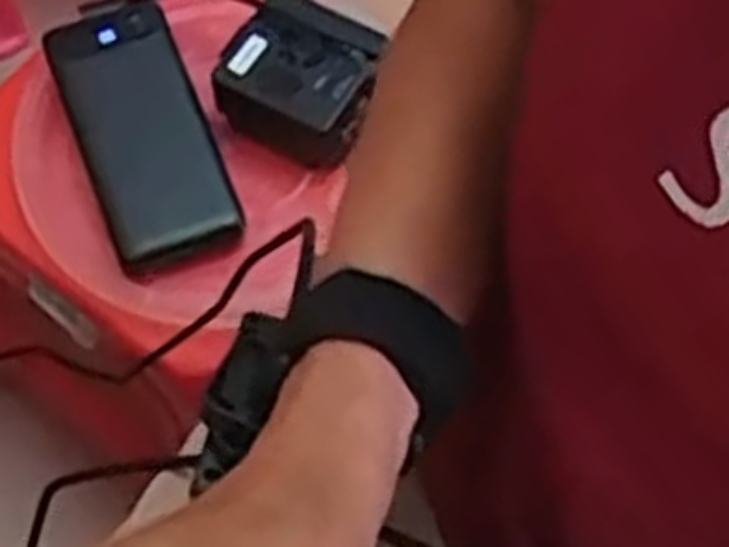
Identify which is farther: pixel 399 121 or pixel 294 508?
pixel 399 121

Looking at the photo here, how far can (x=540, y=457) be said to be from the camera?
38.4 centimetres

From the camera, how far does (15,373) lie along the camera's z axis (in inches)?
37.16

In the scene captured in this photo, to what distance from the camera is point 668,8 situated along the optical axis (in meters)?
0.274

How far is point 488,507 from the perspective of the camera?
1.353ft

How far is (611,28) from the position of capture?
28.7 cm

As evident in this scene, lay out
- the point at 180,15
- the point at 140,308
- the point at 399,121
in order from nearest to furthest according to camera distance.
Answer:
the point at 399,121, the point at 140,308, the point at 180,15

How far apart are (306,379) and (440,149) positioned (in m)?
0.082

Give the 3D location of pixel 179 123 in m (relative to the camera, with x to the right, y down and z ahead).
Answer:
(-0.104, -0.085, 0.734)

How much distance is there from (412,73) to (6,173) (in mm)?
388

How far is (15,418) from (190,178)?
34.4 cm

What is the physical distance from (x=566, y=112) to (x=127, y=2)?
50.8 cm

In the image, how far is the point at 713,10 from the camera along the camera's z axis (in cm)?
26.7

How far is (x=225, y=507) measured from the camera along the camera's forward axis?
31.1 cm

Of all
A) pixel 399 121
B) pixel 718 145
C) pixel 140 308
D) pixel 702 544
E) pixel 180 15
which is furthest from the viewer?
pixel 180 15

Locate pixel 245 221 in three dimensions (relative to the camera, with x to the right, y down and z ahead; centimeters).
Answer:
(-6.6, -2.9, 73.0)

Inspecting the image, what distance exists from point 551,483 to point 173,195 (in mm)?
384

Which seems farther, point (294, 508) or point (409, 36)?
point (409, 36)

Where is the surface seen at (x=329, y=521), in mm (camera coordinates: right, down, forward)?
(-8, 59, 311)

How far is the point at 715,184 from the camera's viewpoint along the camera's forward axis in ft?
0.950

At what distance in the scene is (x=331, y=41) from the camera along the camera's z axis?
0.734 m

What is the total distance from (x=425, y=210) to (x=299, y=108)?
34.6 centimetres

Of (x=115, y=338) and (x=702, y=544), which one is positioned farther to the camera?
(x=115, y=338)
